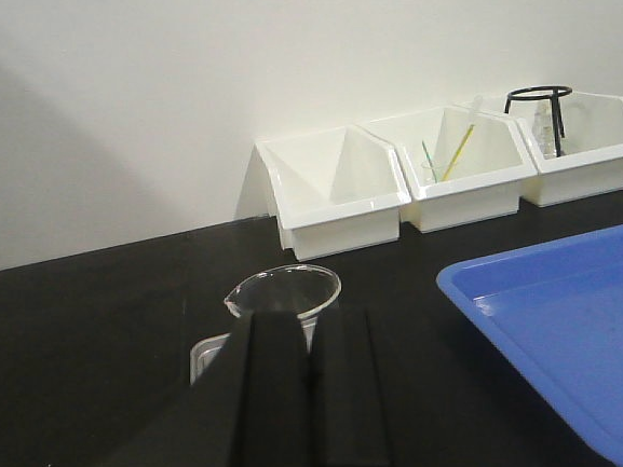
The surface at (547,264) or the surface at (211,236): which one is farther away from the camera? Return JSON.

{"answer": "surface at (211,236)"}

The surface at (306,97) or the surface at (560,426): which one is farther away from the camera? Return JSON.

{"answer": "surface at (306,97)"}

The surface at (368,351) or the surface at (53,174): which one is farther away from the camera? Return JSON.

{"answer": "surface at (53,174)"}

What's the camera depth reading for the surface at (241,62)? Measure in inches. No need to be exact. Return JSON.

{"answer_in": 30}

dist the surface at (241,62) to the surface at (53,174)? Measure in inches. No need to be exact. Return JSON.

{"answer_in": 12}

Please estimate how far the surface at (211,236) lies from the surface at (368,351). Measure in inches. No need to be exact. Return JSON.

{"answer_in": 27}

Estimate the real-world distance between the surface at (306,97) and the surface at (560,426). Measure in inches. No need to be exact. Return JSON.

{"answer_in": 23}

